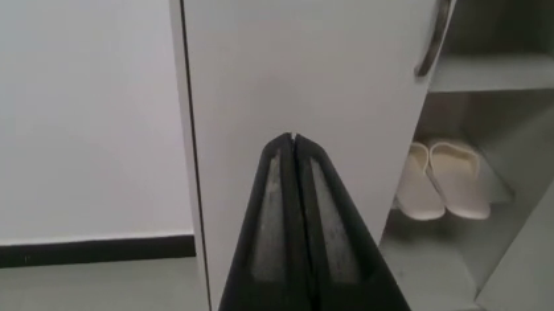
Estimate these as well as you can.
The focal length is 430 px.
Q: Based on this photo, what's the distance between the point at x=146, y=143 and the point at x=82, y=29, in cm? Roughly is fine.
A: Estimated: 22 cm.
Q: How much further away from here is the point at x=7, y=208 than the point at x=351, y=5, in cm? Roughly is fine.
A: By about 43 cm.
Q: Which one's further back, the point at x=86, y=213 or the point at x=82, y=29?
A: The point at x=86, y=213, by depth.
